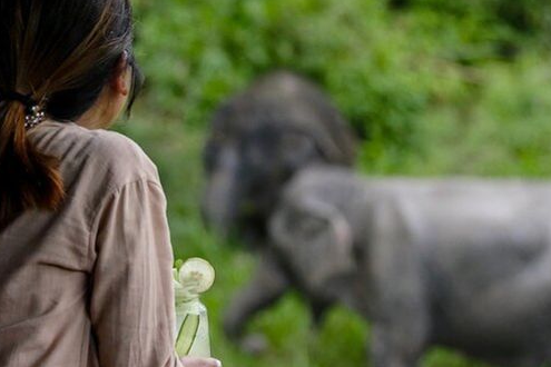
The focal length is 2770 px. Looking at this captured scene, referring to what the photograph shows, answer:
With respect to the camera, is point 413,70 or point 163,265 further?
point 413,70

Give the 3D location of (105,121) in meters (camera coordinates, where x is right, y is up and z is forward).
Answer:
(-0.21, 0.08, 3.45)

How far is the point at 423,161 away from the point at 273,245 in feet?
15.8

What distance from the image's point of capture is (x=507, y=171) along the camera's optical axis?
713 inches

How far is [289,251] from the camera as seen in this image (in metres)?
13.1

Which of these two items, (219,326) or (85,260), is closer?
(85,260)

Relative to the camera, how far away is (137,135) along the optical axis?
15.2 meters

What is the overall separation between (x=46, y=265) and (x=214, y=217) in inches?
446

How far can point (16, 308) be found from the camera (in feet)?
10.4

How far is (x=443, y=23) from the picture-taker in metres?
21.5

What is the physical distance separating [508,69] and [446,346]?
8.38 meters

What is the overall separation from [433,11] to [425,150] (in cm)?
374

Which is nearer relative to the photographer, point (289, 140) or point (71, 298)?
point (71, 298)

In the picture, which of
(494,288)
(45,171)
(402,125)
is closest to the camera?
(45,171)

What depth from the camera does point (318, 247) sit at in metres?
12.7

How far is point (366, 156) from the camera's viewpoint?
17862mm

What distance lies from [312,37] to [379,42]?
1.16 meters

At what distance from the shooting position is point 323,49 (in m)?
16.5

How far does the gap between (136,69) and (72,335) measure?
17.3 inches

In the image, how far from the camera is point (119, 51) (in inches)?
131

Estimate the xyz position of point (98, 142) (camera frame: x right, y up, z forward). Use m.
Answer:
(-0.21, 0.05, 3.24)

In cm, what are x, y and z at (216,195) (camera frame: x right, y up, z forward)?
(-31, -6, 1449)

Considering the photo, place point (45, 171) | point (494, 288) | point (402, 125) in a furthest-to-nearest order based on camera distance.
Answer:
1. point (402, 125)
2. point (494, 288)
3. point (45, 171)
